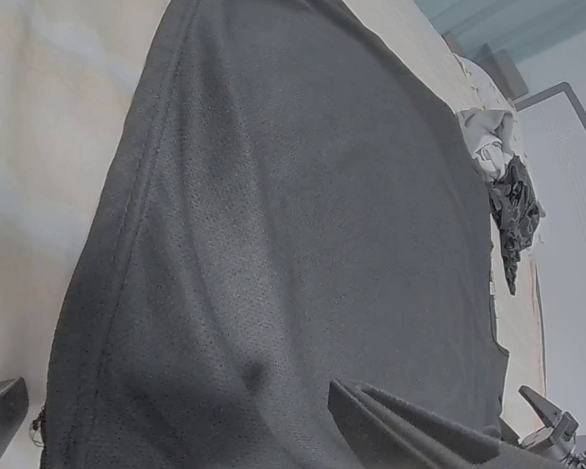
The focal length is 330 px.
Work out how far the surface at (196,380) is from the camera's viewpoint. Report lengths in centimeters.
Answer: 11 centimeters
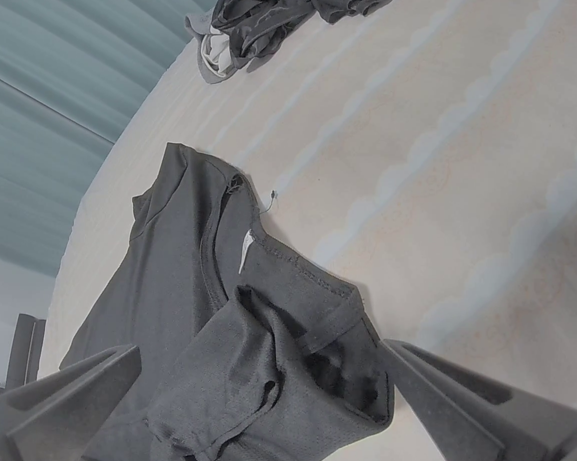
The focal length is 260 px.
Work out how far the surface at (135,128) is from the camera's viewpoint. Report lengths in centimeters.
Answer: 88 centimeters
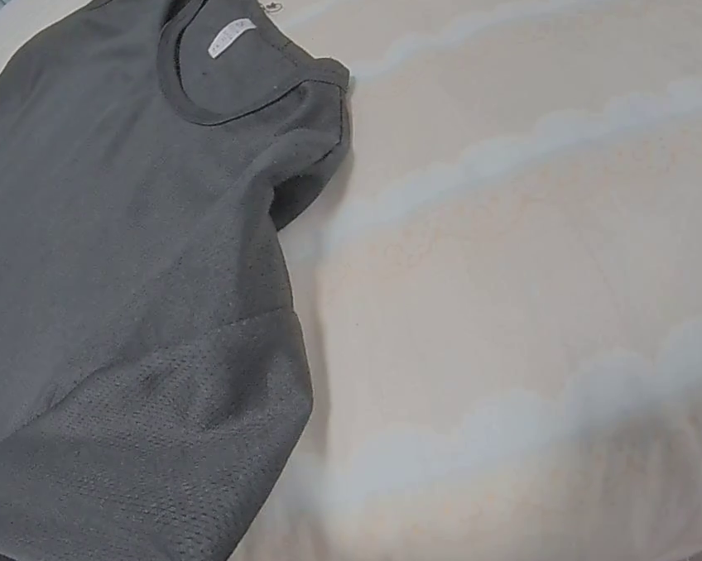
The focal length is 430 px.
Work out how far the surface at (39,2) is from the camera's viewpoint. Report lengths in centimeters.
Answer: 62 centimeters
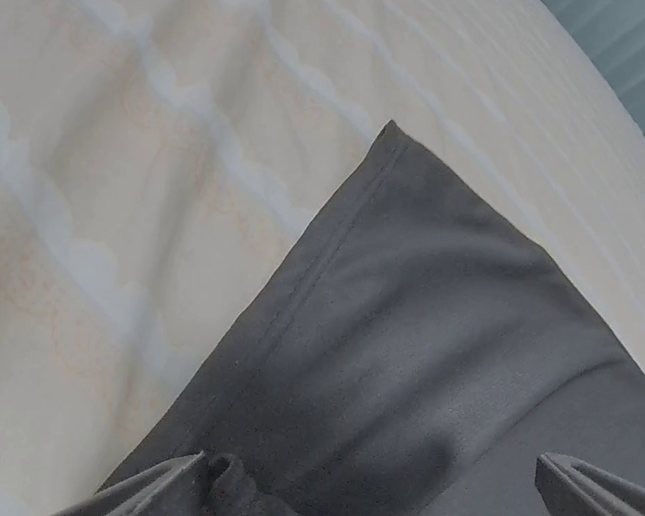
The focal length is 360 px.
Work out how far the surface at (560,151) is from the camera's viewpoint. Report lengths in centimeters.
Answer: 34 centimeters
